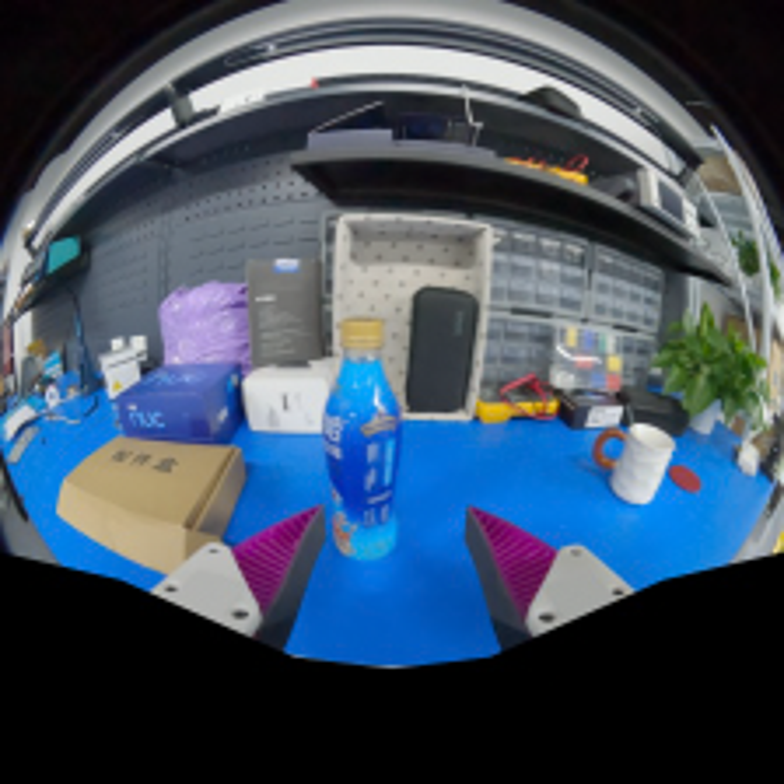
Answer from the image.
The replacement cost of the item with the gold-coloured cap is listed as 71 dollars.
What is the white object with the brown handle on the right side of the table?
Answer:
A mug
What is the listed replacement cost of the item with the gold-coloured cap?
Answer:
The listed replacement cost is 71 dollars.
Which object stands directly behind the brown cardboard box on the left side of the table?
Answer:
A blue box
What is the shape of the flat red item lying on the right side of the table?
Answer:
The flat red item is round.
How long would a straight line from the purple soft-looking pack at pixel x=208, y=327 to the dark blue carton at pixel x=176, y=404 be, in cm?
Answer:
21.4
